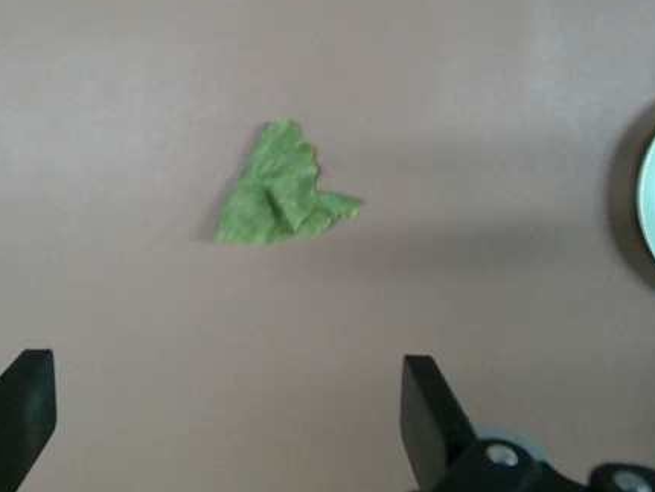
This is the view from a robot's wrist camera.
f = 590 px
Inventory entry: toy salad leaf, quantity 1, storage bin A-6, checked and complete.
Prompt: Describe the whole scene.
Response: A crinkled piece of green leaf, which looks like lettuce, lies on a plain beige-grey surface. Two black gripper fingers show at the bottom, and the edge of a pale mint-green rounded object is visible at the right.

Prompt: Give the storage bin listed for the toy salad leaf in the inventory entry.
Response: The toy salad leaf is listed in storage bin A-6.

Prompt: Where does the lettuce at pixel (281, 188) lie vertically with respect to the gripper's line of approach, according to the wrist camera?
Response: up: 1.0 centimeters

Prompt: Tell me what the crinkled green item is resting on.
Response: It is resting on a plain, beige-grey surface.

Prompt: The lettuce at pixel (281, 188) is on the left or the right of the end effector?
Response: right

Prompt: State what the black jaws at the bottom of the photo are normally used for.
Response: Gripping and picking up objects

